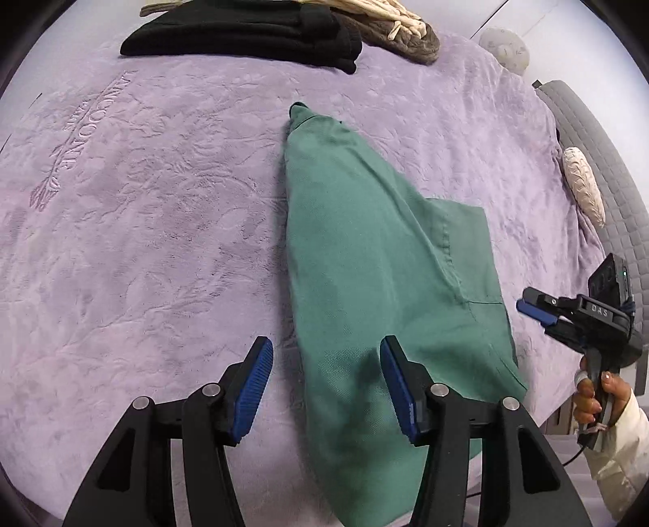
- From the camera, how far is pixel (x=189, y=235)?
A: 0.104 metres B: 0.183 metres C: 0.059 metres
- B
- Between pixel (x=264, y=251) and pixel (x=292, y=414), what's the distance?
A: 0.068 metres B: 0.134 metres
- B
- What's the depth to pixel (x=398, y=268)?
A: 0.047 metres B: 0.094 metres C: 0.369 metres D: 0.186 metres
- D
- Report the depth value at pixel (x=264, y=251).
A: 0.204 metres B: 0.437 metres C: 0.933 metres D: 0.096 metres
- A
